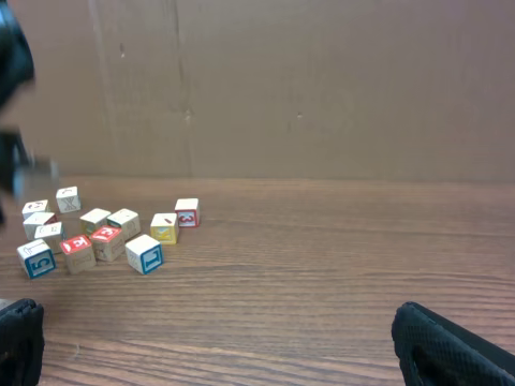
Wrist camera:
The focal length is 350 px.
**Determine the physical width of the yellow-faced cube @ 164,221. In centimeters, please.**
3.5 cm.

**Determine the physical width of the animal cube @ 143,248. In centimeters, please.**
4.1 cm.

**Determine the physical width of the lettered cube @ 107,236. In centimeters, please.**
3.6 cm.

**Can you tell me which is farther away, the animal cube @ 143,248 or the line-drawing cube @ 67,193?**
The line-drawing cube.

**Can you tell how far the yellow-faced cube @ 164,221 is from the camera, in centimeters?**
45.0 cm.

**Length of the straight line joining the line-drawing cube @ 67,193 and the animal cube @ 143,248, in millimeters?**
221 mm.

